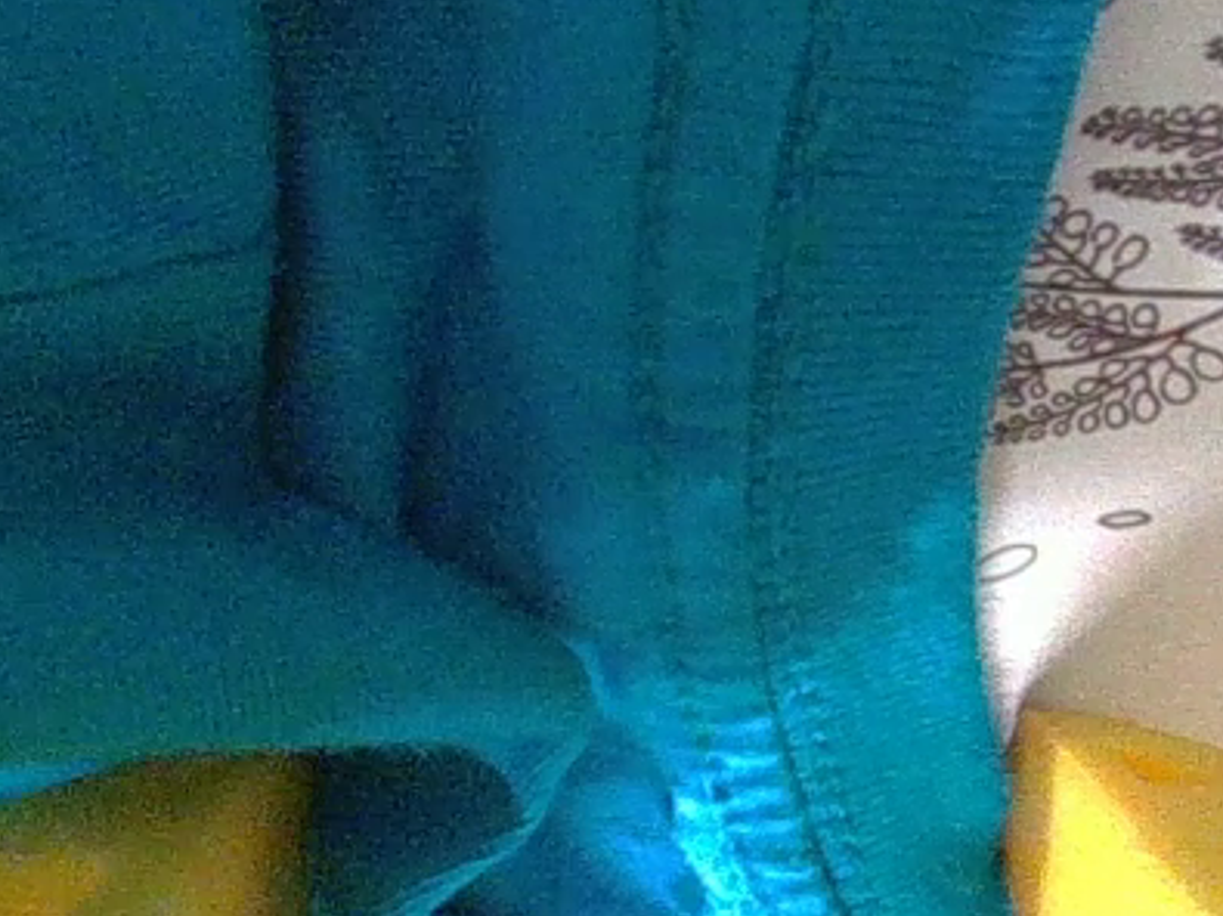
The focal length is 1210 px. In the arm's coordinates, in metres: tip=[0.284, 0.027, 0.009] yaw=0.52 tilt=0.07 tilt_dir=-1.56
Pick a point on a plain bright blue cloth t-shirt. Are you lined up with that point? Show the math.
Plain bright blue cloth t-shirt: at (363, 106)
Spot straight below the gripper: (665, 775)
Error right in the picture ≈ -0.017 m
Error up in the picture ≈ 0.053 m
Picture right, in the arm's axes = (cos(yaw), sin(yaw)) = (cos(0.52), sin(0.52)) = (0.868, 0.497)
Picture up, in the arm's axes = (-sin(yaw), cos(yaw)) = (-0.497, 0.868)
Move = error right · picture right + error up · picture up = -0.017 · (0.868, 0.497) + 0.053 · (-0.497, 0.868) = (-0.041, 0.038) m
Target = tip + move = (0.284, 0.027) + (-0.041, 0.038) = (0.243, 0.065) m
Length of the move = √((-0.041)² + 0.038²) = 0.056 m
Lined up (within 0.02 m)? 0.056 ≥ 0.02, so no
